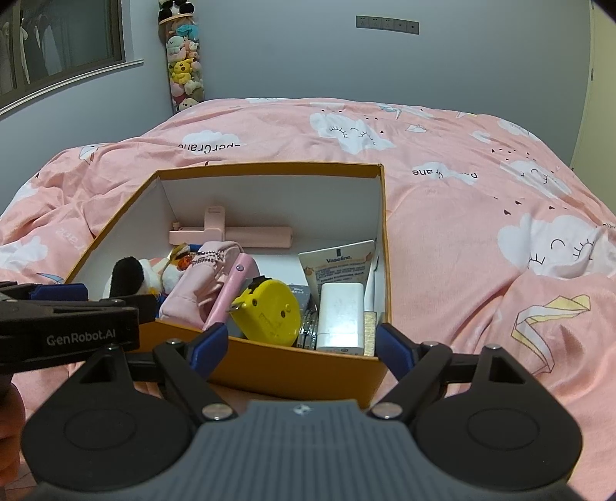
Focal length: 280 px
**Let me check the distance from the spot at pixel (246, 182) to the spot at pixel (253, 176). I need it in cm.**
1.3 cm

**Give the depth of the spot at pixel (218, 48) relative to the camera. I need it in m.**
1.659 m

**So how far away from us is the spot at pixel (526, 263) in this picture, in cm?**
27.1 cm

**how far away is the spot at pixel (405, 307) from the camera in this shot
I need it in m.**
0.267 m

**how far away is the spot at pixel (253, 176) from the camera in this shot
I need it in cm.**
33.4 cm

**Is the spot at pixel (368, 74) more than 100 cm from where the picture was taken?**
Yes

